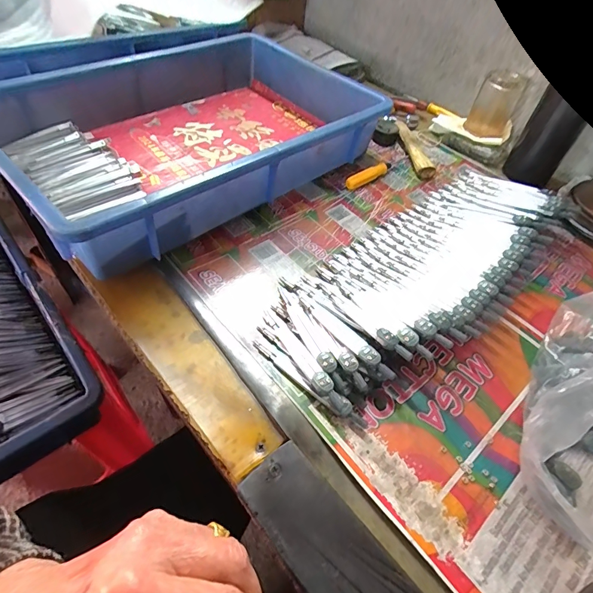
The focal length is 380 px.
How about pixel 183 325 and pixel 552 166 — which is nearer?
pixel 183 325

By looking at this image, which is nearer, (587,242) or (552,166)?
(587,242)

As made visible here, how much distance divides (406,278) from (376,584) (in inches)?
9.51

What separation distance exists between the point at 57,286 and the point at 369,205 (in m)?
1.058

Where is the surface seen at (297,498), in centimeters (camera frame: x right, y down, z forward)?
(0.1, 13.4, 25.1)

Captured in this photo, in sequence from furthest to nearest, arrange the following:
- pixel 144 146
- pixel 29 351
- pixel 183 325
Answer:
pixel 144 146 → pixel 29 351 → pixel 183 325

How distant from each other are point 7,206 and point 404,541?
1680 millimetres

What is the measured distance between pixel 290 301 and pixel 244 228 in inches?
4.67

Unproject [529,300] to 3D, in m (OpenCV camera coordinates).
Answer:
(0.246, 0.005, 0.400)

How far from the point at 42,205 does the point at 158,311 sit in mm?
122

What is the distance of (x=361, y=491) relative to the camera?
26.3 cm

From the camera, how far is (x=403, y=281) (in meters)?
0.363

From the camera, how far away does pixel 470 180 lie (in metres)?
0.515

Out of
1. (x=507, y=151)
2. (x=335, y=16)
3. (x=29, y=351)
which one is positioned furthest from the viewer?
(x=335, y=16)

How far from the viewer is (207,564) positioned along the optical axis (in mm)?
171

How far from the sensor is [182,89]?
0.567 m

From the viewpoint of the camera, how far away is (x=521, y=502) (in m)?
0.270

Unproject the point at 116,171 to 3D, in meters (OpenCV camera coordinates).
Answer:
(-0.197, -0.137, 0.416)

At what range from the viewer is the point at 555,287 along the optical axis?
415 mm

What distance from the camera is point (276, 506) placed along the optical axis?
0.250 meters

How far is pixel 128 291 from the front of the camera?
0.356 meters

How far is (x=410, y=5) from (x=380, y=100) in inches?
10.37

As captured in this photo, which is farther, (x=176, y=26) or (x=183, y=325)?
(x=176, y=26)
